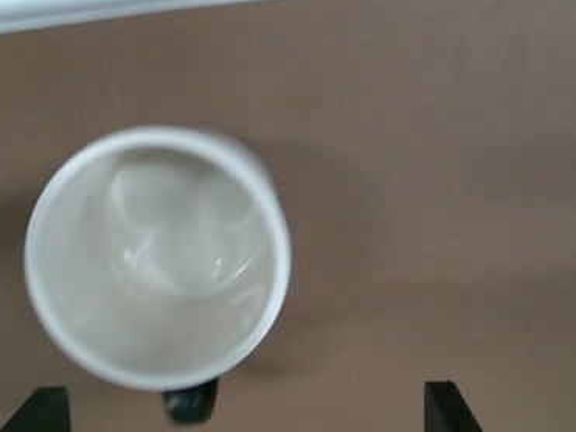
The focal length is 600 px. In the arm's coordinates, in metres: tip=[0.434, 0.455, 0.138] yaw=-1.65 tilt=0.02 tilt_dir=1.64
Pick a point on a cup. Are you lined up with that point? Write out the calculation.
Cup: pixel (156, 249)
Where the gripper would land: (269, 264)
Gap right in the picture ≈ -0.056 m
Gap up in the picture ≈ 0.008 m
Picture right, in the arm's axes = (cos(yaw), sin(yaw)) = (cos(-1.65), sin(-1.65)) = (-0.079, -0.997)
Picture up, in the arm's axes = (-sin(yaw), cos(yaw)) = (0.997, -0.079)
Move = gap right × picture right + gap up × picture up = -0.056 × (-0.079, -0.997) + 0.008 × (0.997, -0.079) = (0.012, 0.055) m
New position = tip + move = (0.434, 0.455) + (0.012, 0.055) = (0.446, 0.510) m
Length of the move = √(0.012² + 0.055²) = 0.056 m
Lined up (within 0.02 m)? 0.056 ≥ 0.02, so no
